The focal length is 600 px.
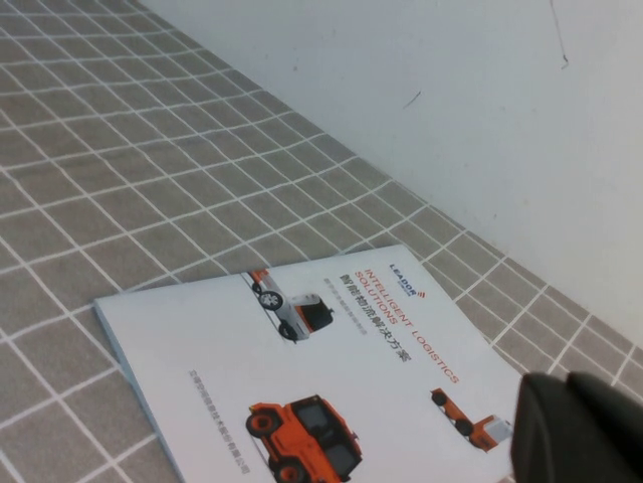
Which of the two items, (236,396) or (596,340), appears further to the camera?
(596,340)

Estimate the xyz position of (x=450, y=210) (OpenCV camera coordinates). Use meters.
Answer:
(0.140, -0.038, 0.614)

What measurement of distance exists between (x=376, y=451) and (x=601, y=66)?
1.158 feet

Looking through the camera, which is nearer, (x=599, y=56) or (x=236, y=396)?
(x=236, y=396)

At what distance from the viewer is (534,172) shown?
55.2 cm

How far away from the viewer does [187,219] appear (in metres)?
0.460

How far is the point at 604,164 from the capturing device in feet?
1.695

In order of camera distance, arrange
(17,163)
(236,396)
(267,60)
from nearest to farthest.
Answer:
(236,396) < (17,163) < (267,60)

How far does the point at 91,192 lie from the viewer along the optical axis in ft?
1.450

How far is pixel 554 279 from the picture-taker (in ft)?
1.909

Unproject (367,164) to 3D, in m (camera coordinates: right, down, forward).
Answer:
(0.057, -0.088, 0.635)

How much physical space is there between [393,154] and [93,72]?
0.983 feet

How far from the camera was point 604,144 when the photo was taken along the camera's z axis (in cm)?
51.0

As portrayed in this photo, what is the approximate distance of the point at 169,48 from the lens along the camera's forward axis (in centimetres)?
65.9

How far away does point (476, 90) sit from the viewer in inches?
21.78

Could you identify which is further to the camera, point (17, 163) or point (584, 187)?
point (584, 187)

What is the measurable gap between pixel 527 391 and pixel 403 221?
0.470 meters

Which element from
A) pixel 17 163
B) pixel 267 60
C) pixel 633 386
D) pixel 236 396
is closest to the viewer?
pixel 236 396

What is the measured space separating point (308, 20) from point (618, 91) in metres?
0.302

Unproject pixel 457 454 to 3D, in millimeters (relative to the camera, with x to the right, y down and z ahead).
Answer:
(91, 130, 384)

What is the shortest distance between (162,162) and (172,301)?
0.159m

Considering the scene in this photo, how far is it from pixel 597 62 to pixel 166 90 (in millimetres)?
385

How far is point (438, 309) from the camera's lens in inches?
19.23
